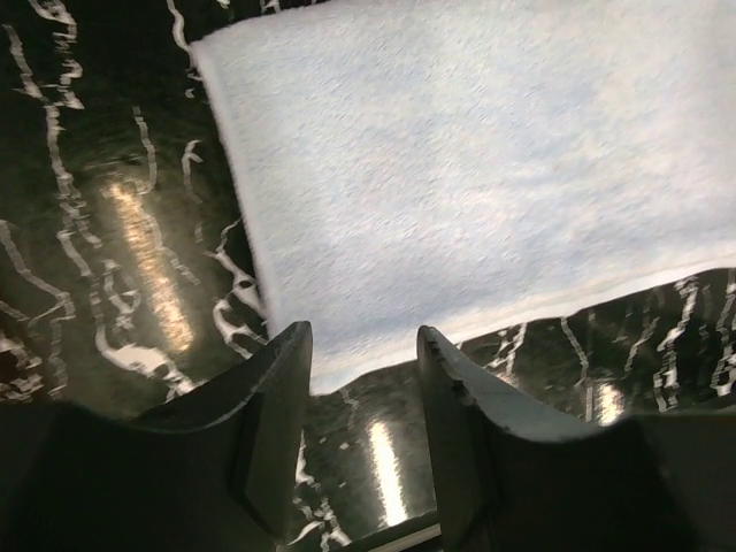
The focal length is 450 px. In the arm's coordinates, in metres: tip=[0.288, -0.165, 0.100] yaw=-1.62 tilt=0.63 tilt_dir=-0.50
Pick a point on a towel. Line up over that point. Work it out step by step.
Towel: at (466, 167)
Spot straight below the gripper: (315, 271)
Error right in the image ≈ 0.079 m
Error up in the image ≈ 0.050 m
Image right, in the arm's axes = (cos(yaw), sin(yaw)) = (cos(-1.62), sin(-1.62)) = (-0.049, -0.999)
Image up, in the arm's axes = (-sin(yaw), cos(yaw)) = (0.999, -0.049)
Move = error right * image right + error up * image up = 0.079 * (-0.049, -0.999) + 0.050 * (0.999, -0.049) = (0.046, -0.081) m
Goal = tip + move = (0.288, -0.165) + (0.046, -0.081) = (0.334, -0.246) m
Distance to move = sqrt(0.046^2 + (-0.081)^2) = 0.093 m
Lined up to begin with (within 0.02 m)? 0.093 >= 0.02, so no
